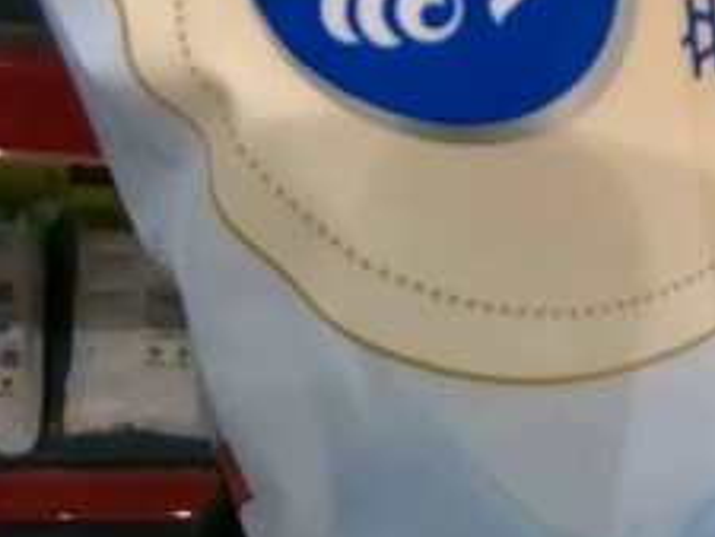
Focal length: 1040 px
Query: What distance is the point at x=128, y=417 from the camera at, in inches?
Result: Roughly 29.3 in
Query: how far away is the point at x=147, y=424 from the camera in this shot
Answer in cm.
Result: Roughly 74.4 cm
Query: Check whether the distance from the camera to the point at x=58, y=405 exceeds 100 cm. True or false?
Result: False
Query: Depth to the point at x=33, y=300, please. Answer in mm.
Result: Roughly 784 mm
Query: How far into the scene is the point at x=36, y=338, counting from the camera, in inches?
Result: Roughly 30.3 in
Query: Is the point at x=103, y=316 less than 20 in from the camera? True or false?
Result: False
